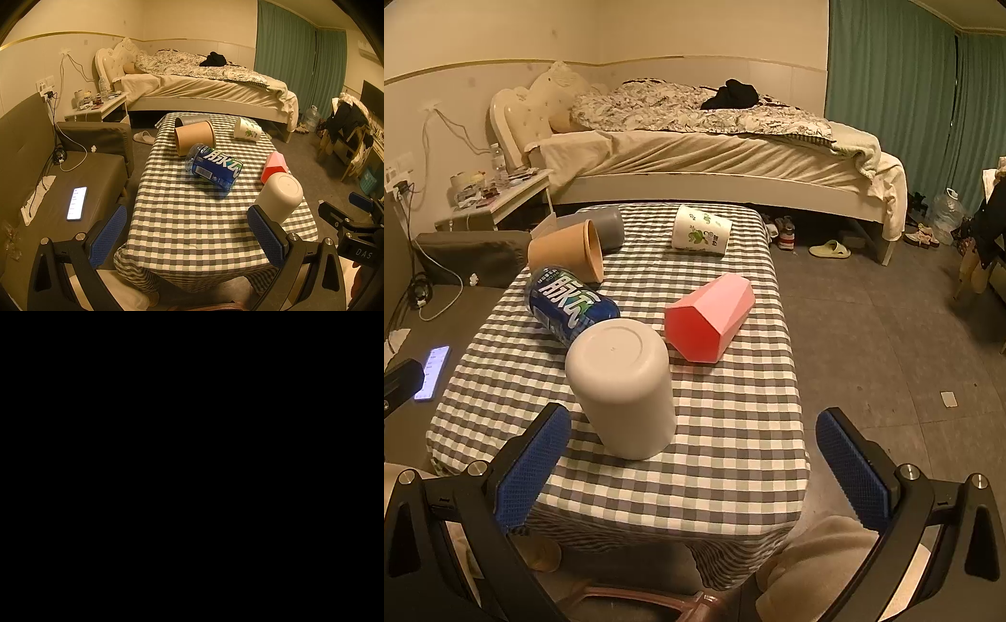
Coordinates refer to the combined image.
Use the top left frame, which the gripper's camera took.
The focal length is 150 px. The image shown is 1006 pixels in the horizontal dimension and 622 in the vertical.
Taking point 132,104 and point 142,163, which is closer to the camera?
point 142,163

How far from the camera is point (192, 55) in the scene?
1560mm

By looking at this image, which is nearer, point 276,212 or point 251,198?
point 276,212

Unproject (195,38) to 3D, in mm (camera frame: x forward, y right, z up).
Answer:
(1857, 163, 2160)

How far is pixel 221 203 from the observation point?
0.272 m

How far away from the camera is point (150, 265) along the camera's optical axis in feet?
0.584

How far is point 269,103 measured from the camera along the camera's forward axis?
1.191m

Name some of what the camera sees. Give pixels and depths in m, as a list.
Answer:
- bed (204, 88): 1.182 m
- lit phone (77, 202): 0.446 m
- grey sofa (72, 172): 0.572 m
- blue drink bottle (213, 166): 0.270 m

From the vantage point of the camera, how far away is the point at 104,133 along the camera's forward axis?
66.3 centimetres

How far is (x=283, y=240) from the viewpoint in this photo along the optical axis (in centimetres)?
6.1

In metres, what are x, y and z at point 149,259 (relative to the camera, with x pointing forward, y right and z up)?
(0.185, -0.056, -0.144)

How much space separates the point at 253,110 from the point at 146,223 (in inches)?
54.48

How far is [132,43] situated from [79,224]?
7.370 ft

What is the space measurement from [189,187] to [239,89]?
121.8 centimetres

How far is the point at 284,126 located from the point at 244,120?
4.726 feet

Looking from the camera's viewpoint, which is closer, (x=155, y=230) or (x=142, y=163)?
(x=155, y=230)

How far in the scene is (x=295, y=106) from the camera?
44.96 inches

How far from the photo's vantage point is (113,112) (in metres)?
1.198
